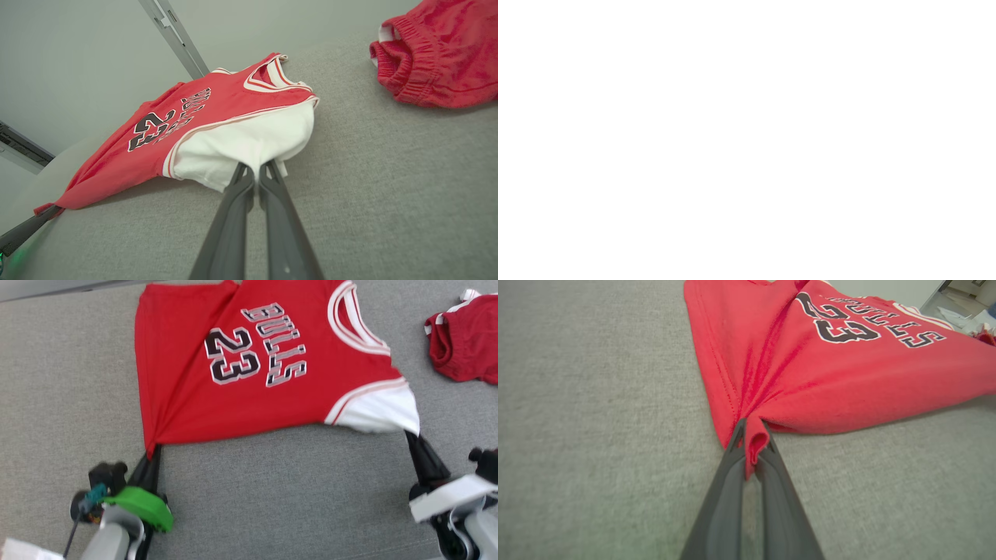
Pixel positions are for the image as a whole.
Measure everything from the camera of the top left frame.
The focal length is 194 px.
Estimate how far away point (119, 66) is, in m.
0.711
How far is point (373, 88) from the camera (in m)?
0.201
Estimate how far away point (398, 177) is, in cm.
13.7
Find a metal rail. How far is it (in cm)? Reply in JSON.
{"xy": [171, 35], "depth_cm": 63.4}
